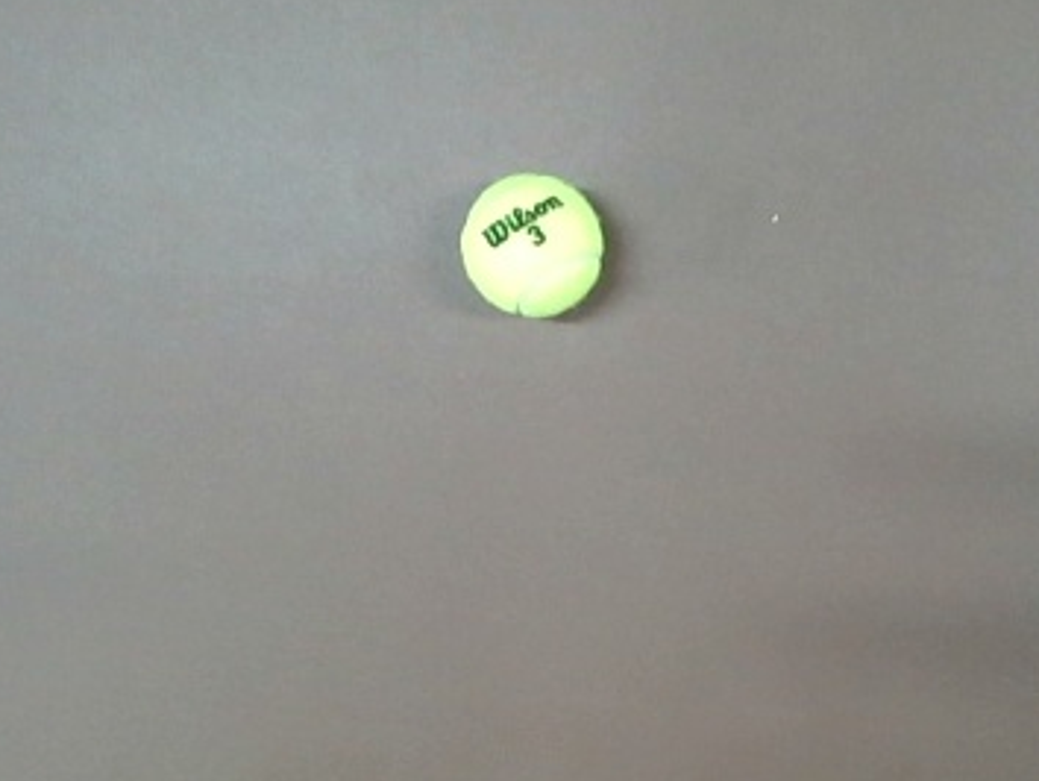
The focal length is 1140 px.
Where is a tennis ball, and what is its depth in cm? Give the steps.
Position in the image: (529, 236)
Edge pixels: (462, 245), (603, 245)
Span in pixels = 603 − 462 = 141 px
Real span ≈ 6.8 cm
Depth = focal length × real span / span in pixels = 1140 × 6.8 / 141 = 55.0 cm
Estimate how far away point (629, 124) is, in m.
0.584
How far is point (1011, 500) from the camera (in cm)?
61.8
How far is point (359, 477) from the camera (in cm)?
62.7
